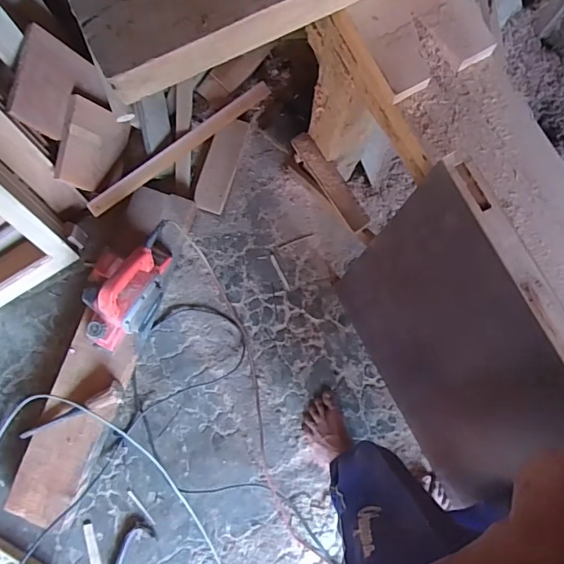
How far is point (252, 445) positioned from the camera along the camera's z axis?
1170 mm

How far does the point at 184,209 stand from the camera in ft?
3.984

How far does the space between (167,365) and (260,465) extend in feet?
1.108

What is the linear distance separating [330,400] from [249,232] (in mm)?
478

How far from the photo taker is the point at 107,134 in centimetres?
119.5

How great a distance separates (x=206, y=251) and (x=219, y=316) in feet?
0.558

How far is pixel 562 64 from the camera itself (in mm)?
1176

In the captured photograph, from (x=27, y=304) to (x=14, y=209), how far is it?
11.94 inches

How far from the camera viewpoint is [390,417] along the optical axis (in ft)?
3.870

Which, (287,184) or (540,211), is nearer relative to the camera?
(540,211)

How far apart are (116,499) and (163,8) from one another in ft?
3.532

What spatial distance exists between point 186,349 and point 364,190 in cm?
61.3

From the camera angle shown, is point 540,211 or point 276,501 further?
point 276,501

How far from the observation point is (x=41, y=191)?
1156 mm

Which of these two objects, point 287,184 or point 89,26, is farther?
point 287,184

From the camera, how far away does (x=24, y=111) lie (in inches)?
41.05

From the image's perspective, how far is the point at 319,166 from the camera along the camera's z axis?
989 millimetres

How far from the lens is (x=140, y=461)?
116.6 centimetres

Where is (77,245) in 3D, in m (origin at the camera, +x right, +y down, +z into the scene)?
(-0.508, -0.090, 1.179)

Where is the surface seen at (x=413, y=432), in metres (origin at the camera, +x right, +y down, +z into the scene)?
(0.316, 0.361, 1.145)

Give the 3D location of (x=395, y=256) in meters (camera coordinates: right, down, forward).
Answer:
(0.175, -0.040, 0.734)
